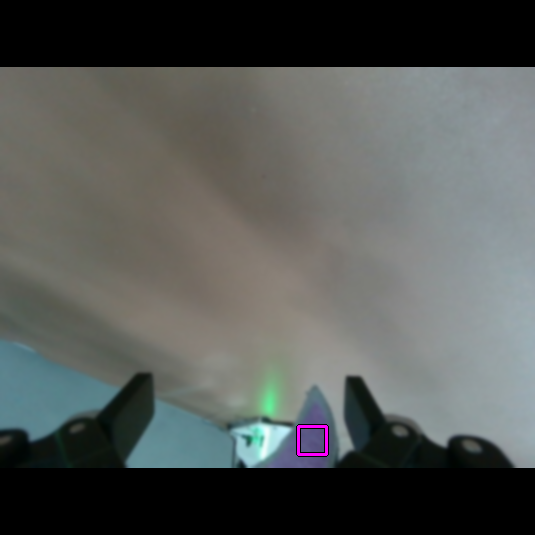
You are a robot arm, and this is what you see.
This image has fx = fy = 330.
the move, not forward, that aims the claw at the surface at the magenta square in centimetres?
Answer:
3.3 centimeters to the right, then 2.8 centimeters down
